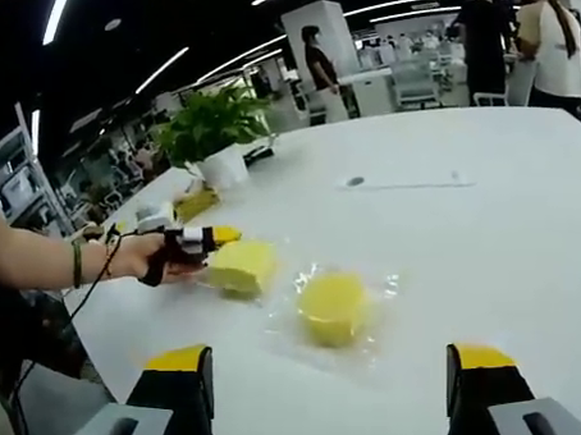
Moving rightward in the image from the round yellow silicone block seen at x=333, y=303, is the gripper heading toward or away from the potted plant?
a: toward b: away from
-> b
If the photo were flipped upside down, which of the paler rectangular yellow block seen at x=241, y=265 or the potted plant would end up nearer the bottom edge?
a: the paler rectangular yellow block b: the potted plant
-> b
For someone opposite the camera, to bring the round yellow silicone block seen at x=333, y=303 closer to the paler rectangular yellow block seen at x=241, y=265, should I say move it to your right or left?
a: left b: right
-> b
